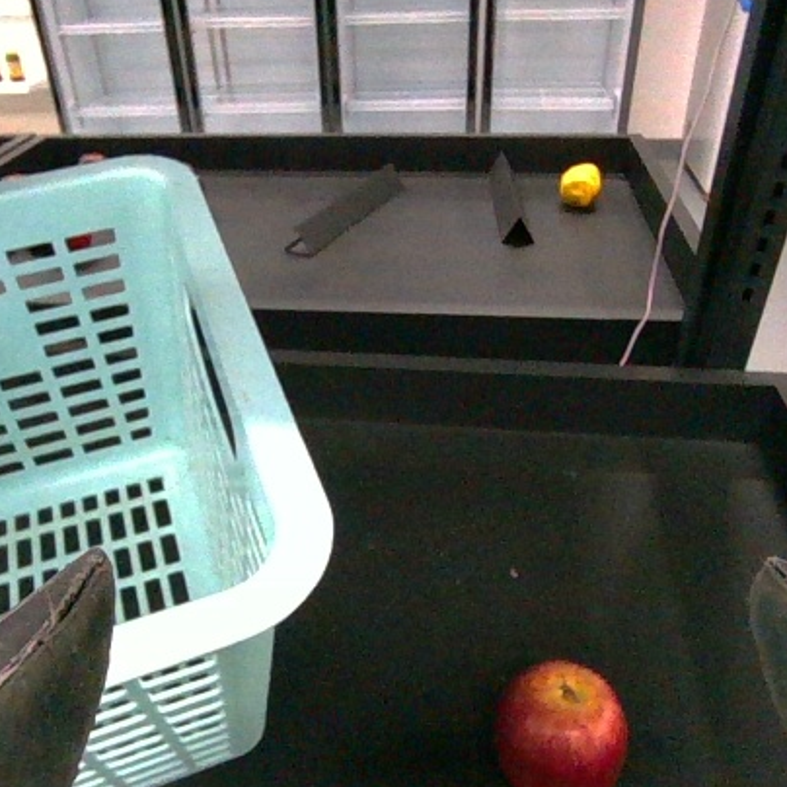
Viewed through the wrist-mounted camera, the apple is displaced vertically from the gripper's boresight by 32.1 cm down.
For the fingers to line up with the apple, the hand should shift 10.6 cm to the right.
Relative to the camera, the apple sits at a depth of 45.3 cm.
